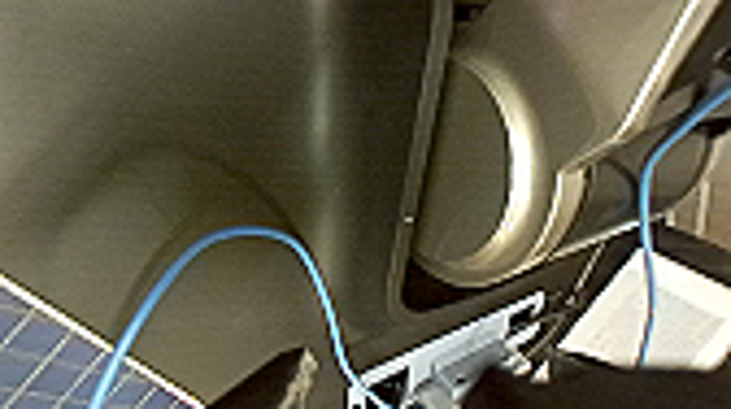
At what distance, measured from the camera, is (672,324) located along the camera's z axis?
2.525 feet

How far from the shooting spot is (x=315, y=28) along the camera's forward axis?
0.166 m

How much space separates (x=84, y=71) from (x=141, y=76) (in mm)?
17

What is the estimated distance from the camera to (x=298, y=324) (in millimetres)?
218

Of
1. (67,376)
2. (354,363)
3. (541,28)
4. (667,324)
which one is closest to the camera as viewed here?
(541,28)

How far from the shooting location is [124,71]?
13.7cm

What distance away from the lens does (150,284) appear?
0.544 ft

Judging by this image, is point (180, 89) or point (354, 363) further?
point (354, 363)

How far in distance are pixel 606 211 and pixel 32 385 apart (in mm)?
642

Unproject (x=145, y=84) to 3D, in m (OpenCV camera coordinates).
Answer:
(-0.079, -0.048, 0.142)

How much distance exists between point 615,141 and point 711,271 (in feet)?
2.970

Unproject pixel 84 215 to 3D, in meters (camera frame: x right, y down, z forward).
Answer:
(-0.103, 0.000, 0.144)

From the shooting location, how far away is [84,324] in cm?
15.7

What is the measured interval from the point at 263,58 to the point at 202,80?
0.086 feet

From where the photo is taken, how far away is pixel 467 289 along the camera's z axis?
0.269 m

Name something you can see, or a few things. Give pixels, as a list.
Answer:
- blue cable (267, 232)

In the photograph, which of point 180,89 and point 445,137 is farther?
point 445,137

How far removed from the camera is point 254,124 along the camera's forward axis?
6.60 inches
